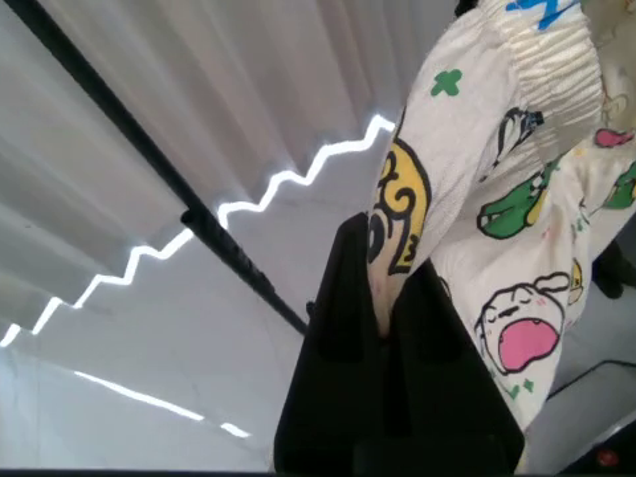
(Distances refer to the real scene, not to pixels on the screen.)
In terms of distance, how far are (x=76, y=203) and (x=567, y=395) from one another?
4.282ft

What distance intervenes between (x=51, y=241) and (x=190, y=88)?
629 mm

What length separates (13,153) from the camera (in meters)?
1.059

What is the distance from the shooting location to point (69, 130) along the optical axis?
108.2 centimetres

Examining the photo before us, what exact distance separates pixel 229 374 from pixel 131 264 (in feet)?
1.846

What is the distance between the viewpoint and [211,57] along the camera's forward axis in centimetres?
108.9

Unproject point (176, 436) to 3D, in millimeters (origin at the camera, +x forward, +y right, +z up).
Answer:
(1229, -399, -561)

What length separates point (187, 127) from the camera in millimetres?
1225

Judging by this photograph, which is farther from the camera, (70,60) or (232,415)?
(232,415)

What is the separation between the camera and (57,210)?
1.237 metres

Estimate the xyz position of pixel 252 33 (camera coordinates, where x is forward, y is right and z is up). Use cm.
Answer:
(107.3, -16.2, 50.8)

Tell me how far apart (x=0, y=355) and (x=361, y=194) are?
1.357m

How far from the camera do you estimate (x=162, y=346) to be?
1.390 metres

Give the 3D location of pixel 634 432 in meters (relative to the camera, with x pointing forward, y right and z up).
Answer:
(0.728, 0.552, -0.340)

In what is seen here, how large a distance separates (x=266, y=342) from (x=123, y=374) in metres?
0.473

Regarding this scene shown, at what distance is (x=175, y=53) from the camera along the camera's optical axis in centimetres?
104.8

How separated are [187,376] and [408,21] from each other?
1240mm

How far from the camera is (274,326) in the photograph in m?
1.330

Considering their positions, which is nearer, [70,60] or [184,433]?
[70,60]

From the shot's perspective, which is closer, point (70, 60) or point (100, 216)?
point (70, 60)

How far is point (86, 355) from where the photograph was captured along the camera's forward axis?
4.696 ft
